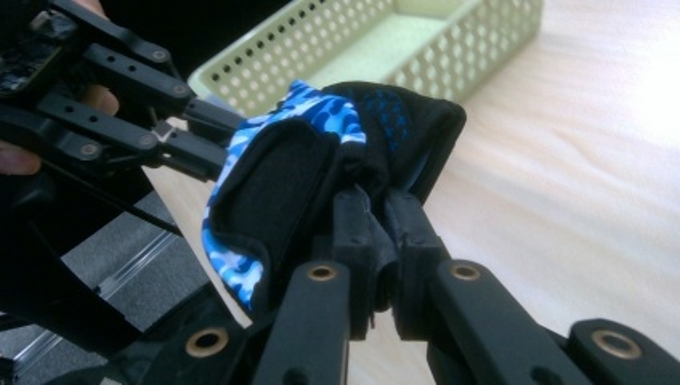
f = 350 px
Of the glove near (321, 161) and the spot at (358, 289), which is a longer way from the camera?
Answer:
the glove near (321, 161)
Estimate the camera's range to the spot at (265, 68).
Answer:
392 millimetres
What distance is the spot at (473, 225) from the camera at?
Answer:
235 millimetres
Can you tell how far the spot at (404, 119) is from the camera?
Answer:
107 millimetres
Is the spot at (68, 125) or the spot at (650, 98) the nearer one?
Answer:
the spot at (68, 125)
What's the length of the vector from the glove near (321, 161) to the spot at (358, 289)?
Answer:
39 millimetres
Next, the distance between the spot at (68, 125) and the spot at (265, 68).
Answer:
270 millimetres
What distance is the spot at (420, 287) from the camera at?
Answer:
73 millimetres
